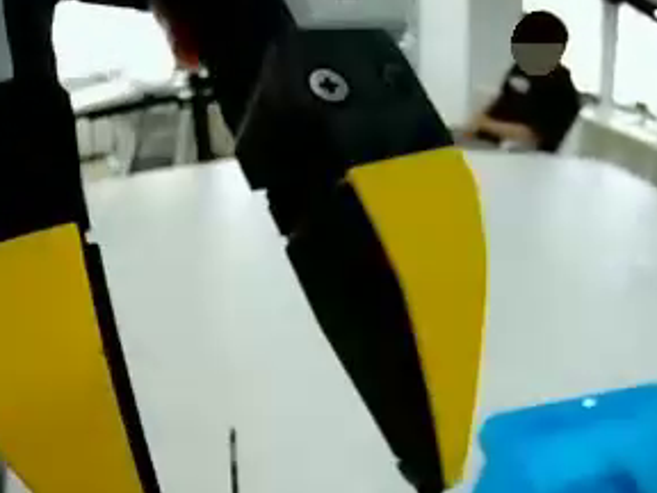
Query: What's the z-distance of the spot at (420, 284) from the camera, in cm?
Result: That's 6.7 cm.
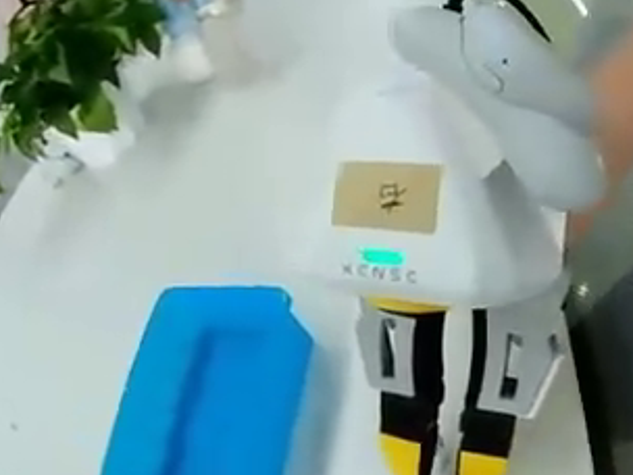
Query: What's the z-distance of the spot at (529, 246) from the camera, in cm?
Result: That's 9.5 cm.
